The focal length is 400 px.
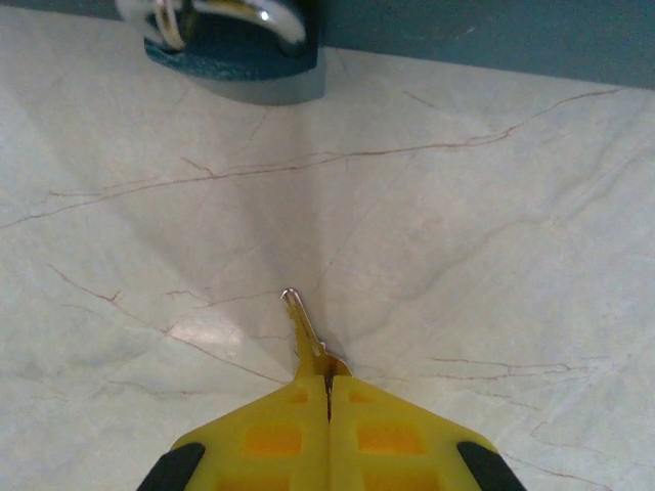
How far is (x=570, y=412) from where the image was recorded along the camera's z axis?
95 mm

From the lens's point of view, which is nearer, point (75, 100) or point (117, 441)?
point (75, 100)

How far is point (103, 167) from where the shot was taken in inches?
3.39

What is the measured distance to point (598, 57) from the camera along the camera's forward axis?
0.074 m

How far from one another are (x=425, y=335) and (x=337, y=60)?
61mm

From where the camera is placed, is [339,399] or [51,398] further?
[51,398]

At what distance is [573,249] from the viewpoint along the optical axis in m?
0.084

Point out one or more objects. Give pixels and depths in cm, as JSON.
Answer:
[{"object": "key", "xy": [302, 329], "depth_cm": 9.3}, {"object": "padlock", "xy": [231, 47], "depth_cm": 5.3}]

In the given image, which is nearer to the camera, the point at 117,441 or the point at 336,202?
the point at 336,202

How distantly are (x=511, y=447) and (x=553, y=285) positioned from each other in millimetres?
43

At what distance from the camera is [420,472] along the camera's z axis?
0.059 metres

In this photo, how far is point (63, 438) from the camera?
106 millimetres

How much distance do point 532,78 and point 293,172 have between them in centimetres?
5.0

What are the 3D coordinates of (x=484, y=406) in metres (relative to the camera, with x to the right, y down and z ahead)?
(0.039, 0.038, 0.096)

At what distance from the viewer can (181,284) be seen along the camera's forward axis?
0.303 ft

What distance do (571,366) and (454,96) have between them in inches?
2.61

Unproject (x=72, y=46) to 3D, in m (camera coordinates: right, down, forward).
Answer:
(-0.050, -0.040, 0.080)

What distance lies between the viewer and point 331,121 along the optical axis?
0.265 ft
